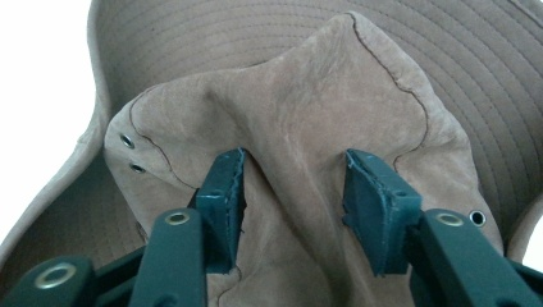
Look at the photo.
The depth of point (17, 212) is 0.203 metres.
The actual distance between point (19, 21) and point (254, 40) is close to 0.186 metres.
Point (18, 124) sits 0.210 metres from the camera.
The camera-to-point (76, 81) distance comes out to 0.212 metres.
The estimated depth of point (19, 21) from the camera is 0.216 metres.
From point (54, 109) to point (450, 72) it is 0.284 metres.
